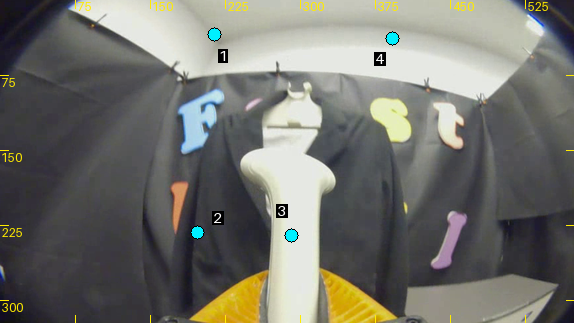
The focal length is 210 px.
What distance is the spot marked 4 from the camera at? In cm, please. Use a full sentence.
Relative to the camera, the spot marked 4 sits at a depth of 118.3 centimetres.

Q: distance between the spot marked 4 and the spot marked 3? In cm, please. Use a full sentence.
The Euclidean distance from the spot marked 4 to the spot marked 3 measures 173.6 centimetres.

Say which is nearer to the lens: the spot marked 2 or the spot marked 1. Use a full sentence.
From the camera's viewpoint, the closer of the spot marked 2 and the spot marked 1 is the spot marked 2.

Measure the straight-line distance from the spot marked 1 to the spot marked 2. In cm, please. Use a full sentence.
Between the spot marked 1 and the spot marked 2, the distance is 228.1 centimetres.

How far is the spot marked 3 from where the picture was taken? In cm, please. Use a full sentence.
Seen from the camera, the spot marked 3 lies at a depth of 12.0 centimetres.

